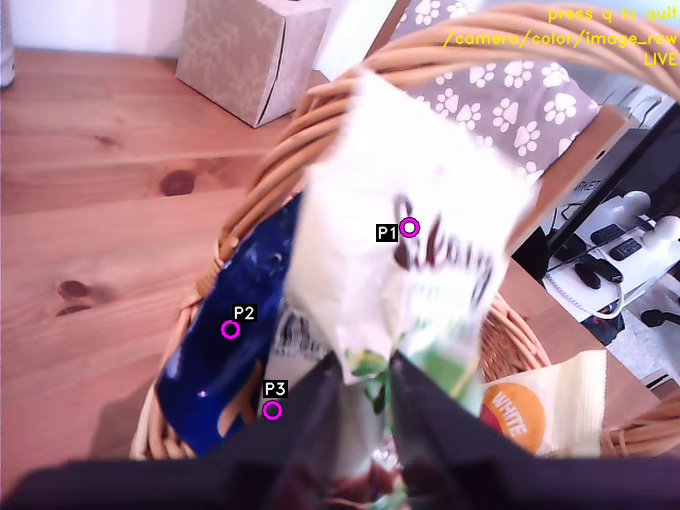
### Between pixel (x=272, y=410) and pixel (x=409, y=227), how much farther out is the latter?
2.1 cm

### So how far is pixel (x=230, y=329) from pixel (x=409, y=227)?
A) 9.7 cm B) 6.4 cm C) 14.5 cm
B

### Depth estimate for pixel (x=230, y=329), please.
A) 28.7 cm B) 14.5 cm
B

